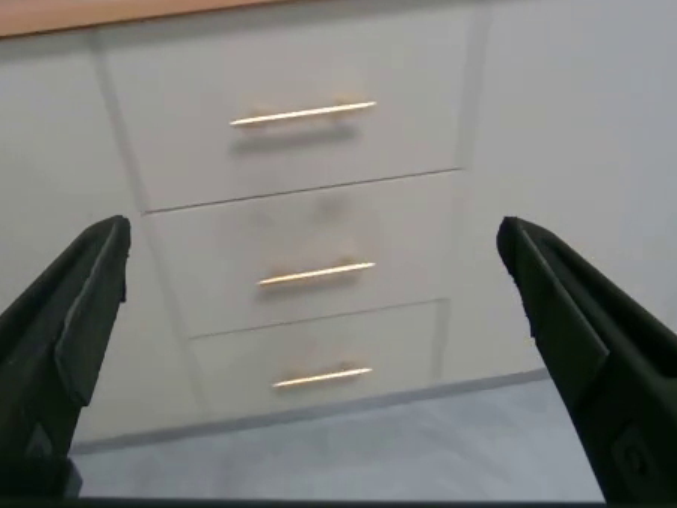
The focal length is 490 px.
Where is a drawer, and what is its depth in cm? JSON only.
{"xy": [209, 69], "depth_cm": 51.8}
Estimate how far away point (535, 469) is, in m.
0.84
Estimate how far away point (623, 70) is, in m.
0.60
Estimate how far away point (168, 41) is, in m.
0.49
